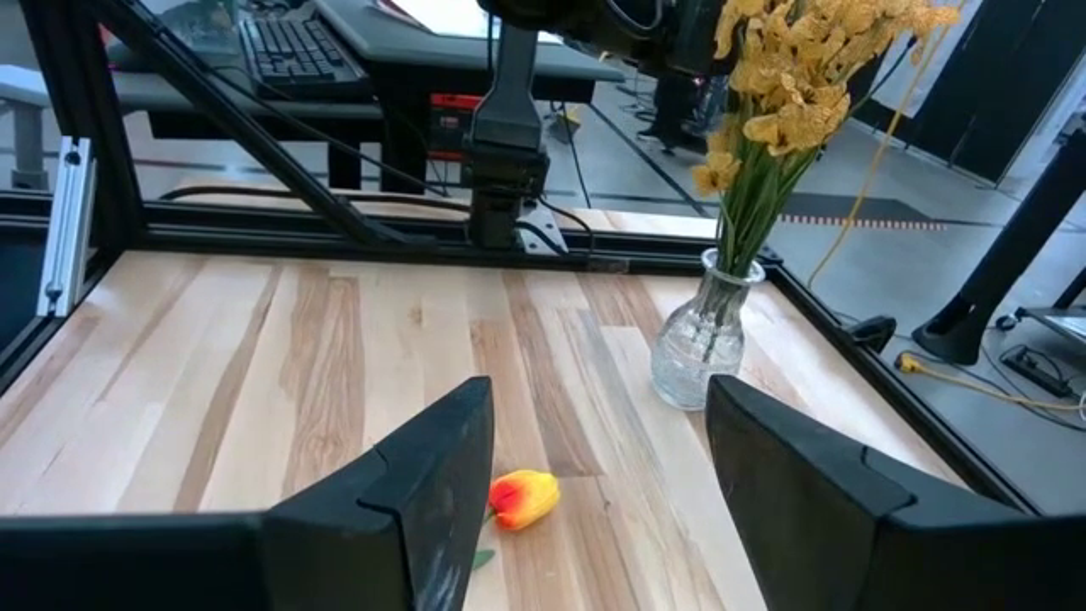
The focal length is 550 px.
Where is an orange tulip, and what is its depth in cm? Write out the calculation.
Location: (526, 493)
Edges: (493, 510), (557, 483)
Apparent span = √((557 − 493)² + (510 − 483)²) = 69 px
Actual span ≈ 4.5 cm
Distance = focal length × actual span / apparent span = 550 × 4.5 / 69 = 35.9 cm
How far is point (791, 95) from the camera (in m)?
0.311
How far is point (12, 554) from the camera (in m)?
0.034
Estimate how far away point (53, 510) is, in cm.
31.3
